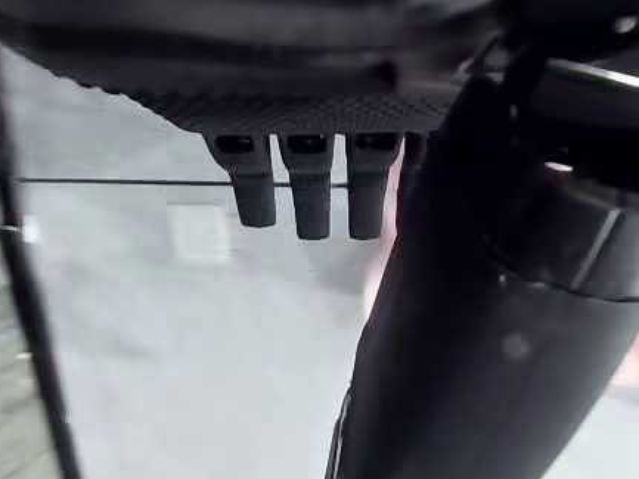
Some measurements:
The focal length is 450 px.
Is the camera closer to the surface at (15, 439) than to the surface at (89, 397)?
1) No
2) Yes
2)
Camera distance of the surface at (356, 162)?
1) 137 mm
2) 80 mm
1)
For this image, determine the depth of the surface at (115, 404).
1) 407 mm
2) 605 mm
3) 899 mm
3)
